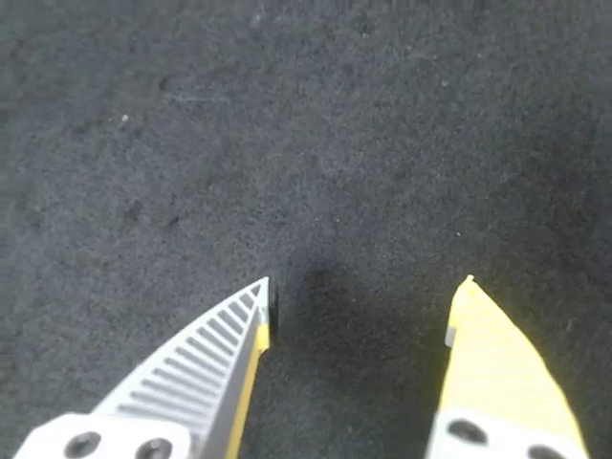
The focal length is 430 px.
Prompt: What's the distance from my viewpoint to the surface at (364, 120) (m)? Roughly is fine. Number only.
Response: 0.14

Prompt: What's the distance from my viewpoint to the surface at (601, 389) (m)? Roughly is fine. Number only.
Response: 0.14

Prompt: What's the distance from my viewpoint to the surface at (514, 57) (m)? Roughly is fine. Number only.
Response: 0.14

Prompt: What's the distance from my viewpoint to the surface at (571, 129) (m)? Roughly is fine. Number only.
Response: 0.14

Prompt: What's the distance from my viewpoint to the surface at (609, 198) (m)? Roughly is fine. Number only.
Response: 0.14

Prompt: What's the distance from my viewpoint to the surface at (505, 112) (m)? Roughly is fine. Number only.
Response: 0.14

